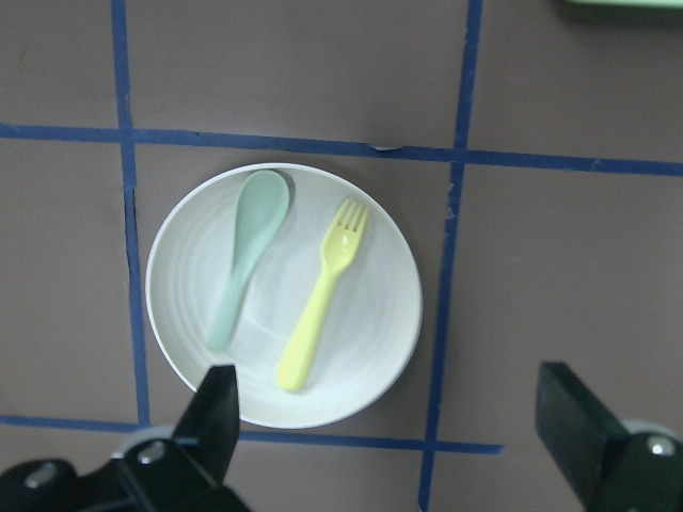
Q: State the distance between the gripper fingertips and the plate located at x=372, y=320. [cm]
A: About 24 cm.
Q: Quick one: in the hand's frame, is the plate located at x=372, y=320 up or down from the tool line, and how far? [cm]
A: Down: 6 cm.
